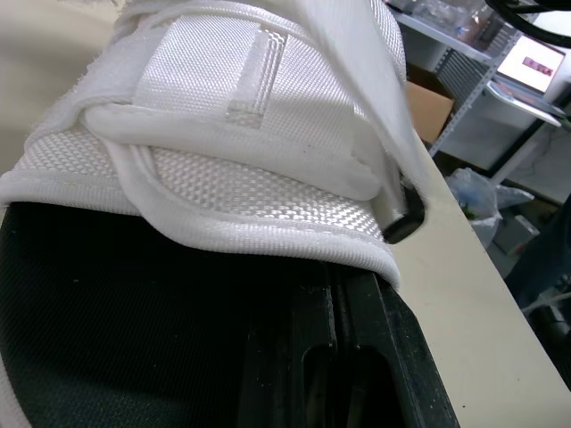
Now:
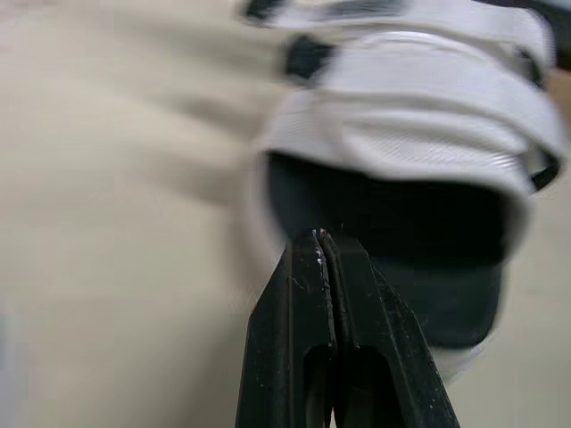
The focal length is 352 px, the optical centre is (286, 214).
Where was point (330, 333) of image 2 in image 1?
on the gripper
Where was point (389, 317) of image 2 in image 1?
on the gripper
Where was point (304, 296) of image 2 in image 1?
on the gripper
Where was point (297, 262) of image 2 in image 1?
on the gripper
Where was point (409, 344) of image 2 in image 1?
on the gripper
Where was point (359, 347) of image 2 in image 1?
on the gripper
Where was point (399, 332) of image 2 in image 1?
on the gripper
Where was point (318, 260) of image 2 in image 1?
on the gripper
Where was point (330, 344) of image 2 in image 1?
on the gripper
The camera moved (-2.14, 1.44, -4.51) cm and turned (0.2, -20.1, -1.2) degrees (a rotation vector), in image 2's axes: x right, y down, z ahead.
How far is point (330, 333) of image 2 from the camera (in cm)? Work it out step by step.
Same point in image 1: it moves with the camera, so can't triangulate
Depth ≈ 6.0 cm
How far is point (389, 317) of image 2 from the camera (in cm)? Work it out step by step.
Same point in image 1: it moves with the camera, so can't triangulate
Depth ≈ 6.0 cm
